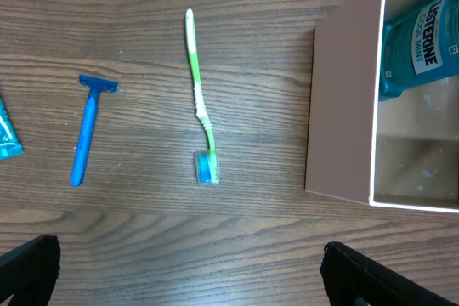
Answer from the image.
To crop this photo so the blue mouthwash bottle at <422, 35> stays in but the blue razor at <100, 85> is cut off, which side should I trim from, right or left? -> left
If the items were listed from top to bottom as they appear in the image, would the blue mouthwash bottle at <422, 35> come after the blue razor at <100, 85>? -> no
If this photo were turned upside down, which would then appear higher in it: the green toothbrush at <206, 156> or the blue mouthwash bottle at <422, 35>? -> the green toothbrush
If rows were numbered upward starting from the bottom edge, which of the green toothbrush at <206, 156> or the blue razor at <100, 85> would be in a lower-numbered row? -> the green toothbrush
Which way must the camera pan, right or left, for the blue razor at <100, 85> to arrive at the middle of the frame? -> left
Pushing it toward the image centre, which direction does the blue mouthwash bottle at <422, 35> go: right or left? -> left
